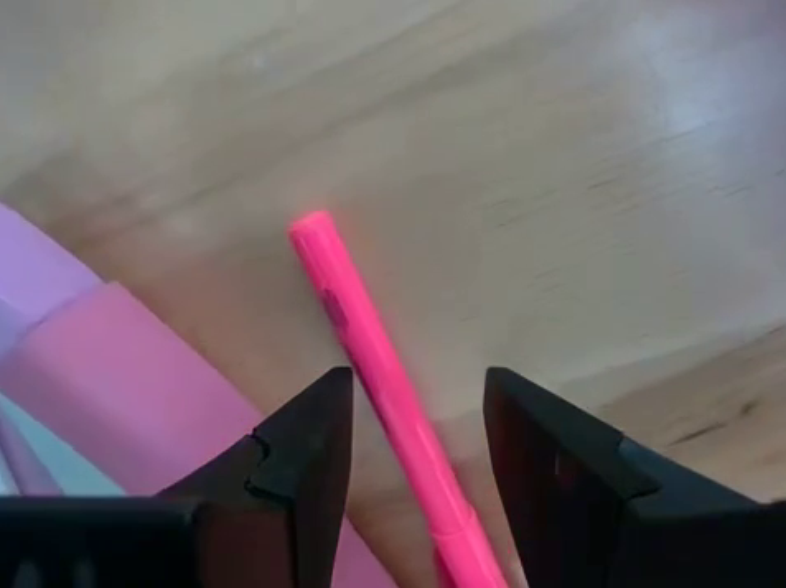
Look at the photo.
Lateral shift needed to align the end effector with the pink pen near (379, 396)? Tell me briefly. 1.0 centimeters to the left to line up with the pink pen near (379, 396).
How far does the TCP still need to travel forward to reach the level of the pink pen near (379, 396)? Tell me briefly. I'd say 0.9 centimeters.
